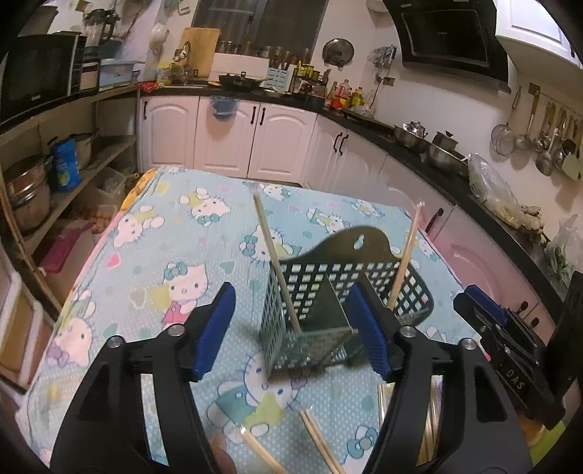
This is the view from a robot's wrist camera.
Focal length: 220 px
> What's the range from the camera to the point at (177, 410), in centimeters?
4.1 centimeters
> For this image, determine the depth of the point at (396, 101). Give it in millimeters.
1358 millimeters
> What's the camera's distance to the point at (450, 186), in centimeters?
52.9 centimeters
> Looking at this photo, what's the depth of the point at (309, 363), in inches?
8.6 inches
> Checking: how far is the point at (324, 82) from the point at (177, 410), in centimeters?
215.3 centimeters
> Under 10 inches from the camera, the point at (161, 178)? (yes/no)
no
